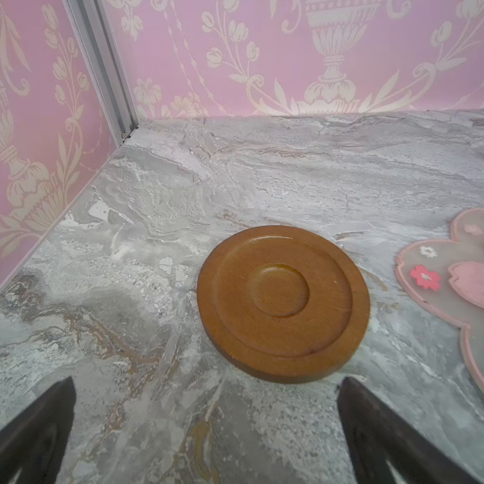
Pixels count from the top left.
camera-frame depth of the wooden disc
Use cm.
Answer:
18.8
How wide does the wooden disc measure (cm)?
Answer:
10.7
